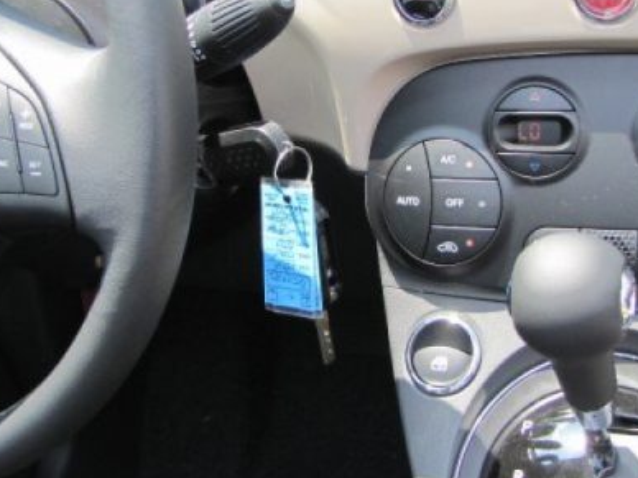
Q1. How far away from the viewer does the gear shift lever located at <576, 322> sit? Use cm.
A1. about 83.5 cm

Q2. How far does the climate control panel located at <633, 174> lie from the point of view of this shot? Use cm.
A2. about 98.4 cm

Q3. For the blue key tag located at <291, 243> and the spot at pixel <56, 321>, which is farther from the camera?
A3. the spot at pixel <56, 321>

